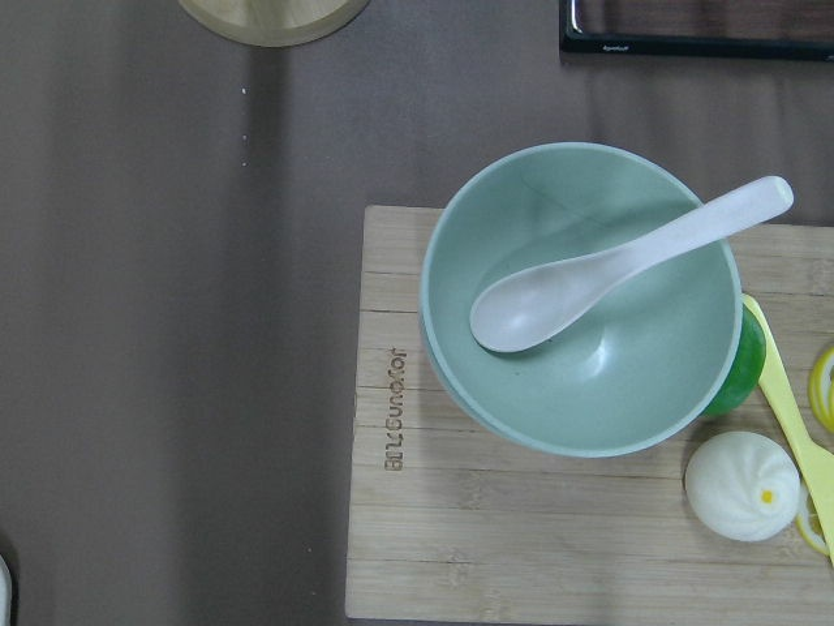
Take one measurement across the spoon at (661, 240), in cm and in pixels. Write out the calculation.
Real span ≈ 14.9 cm
Opposite edges: (473, 334), (782, 180)
Span in pixels = sqrt((782 - 473)^2 + (334 - 180)^2) = 345 px
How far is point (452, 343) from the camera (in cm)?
28.2
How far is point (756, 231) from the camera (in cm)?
37.1
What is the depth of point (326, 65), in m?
0.379
